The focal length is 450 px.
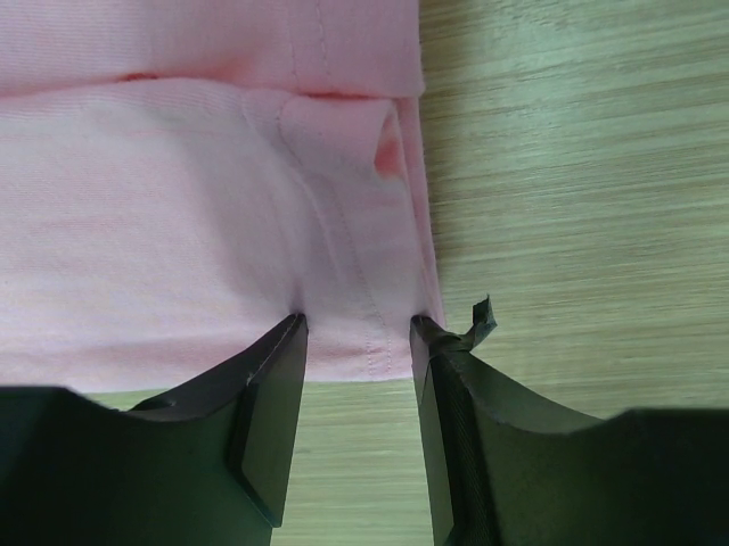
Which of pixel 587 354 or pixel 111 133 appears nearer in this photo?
pixel 111 133

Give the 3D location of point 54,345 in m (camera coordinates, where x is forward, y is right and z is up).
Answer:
(0.166, -0.117, -0.027)

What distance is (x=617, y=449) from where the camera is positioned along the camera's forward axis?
1.46 inches

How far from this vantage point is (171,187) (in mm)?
120

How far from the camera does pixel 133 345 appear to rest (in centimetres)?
16.3

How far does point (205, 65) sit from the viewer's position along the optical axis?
100mm

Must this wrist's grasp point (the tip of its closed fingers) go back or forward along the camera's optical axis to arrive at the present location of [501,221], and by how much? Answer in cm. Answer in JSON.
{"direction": "back", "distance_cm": 2.7}

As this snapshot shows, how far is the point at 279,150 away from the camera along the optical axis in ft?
0.36

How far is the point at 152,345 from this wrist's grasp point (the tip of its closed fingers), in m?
0.08

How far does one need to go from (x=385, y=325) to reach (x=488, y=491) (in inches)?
3.47

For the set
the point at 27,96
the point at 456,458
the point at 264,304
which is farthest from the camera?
the point at 264,304

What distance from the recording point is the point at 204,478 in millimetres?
60

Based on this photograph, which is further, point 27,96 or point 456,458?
point 27,96

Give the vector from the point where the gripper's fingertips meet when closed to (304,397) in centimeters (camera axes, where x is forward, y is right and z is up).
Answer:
(4.2, -2.4, -3.6)

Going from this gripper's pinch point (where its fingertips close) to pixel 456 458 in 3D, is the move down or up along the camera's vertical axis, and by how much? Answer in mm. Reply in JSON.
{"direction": "down", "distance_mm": 17}

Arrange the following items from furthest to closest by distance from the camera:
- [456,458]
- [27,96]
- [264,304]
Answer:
[264,304]
[27,96]
[456,458]

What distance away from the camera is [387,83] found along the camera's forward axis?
9.8cm

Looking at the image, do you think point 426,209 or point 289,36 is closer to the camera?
point 289,36

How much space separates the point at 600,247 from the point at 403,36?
0.264 ft

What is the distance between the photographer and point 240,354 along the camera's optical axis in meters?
0.10

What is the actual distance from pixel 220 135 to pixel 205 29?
0.92 inches

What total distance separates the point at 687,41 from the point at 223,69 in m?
0.10

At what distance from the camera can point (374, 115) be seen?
0.335ft

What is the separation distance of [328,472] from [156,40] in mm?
221

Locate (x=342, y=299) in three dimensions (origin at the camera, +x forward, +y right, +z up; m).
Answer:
(0.143, -0.008, -0.009)

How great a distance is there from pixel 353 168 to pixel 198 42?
0.04m

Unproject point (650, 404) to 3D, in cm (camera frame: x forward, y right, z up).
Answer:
(18.3, 11.8, -5.5)
